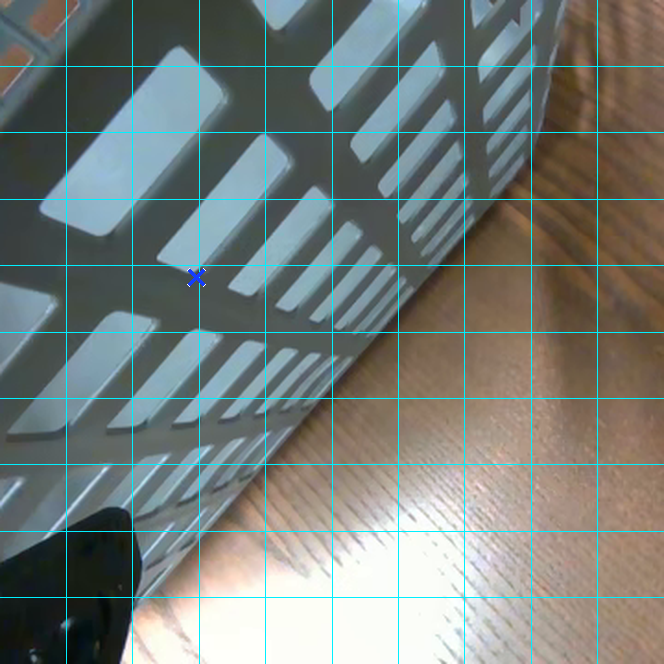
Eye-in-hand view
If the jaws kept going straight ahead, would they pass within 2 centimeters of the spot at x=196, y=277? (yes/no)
no
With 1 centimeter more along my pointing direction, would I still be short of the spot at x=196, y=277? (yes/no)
yes
